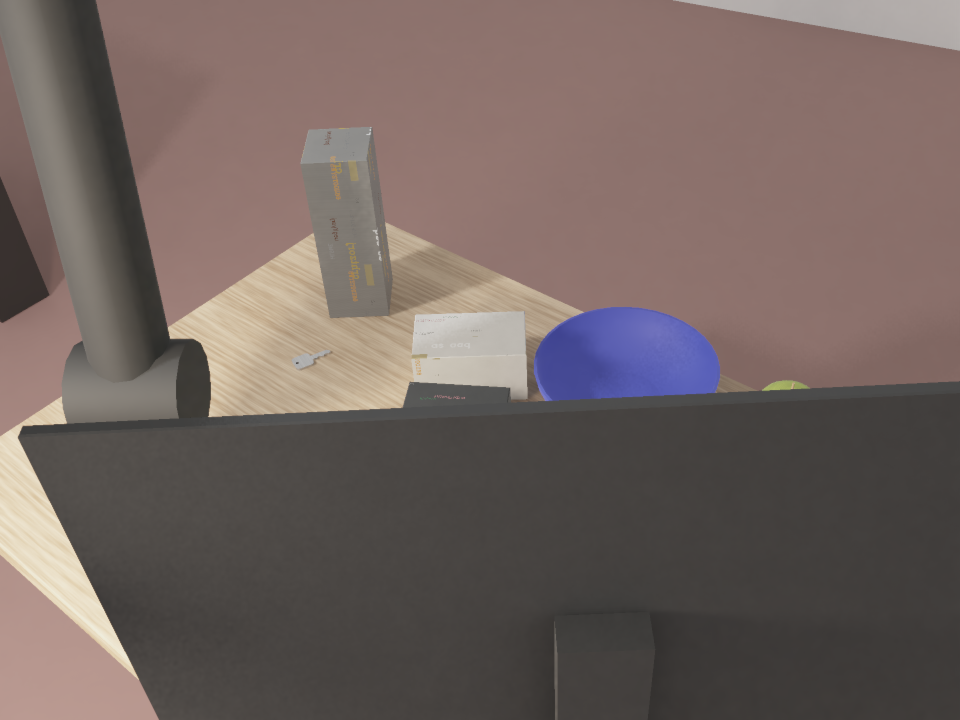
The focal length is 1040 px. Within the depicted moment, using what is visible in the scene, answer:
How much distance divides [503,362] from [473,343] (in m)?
0.039

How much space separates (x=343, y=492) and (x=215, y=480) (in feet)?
0.211

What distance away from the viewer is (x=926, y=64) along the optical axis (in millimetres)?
3012

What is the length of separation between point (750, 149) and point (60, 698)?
6.742ft

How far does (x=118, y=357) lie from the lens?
0.898 m

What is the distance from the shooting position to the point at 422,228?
2.520 m

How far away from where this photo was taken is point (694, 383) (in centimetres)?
111.8

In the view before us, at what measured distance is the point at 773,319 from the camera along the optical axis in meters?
2.200

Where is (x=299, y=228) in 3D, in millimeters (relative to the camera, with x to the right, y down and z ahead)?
(-444, -323, 2548)

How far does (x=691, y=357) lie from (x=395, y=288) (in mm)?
385

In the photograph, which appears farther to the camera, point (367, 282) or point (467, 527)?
point (367, 282)

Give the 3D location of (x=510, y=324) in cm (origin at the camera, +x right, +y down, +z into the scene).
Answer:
(3.3, -3.9, 113.4)

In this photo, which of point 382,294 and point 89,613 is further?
point 382,294

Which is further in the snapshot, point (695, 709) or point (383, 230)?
point (383, 230)

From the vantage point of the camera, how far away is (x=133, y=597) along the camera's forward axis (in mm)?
586

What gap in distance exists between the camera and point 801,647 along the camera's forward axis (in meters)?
0.631

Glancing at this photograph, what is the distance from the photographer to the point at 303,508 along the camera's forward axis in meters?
0.537
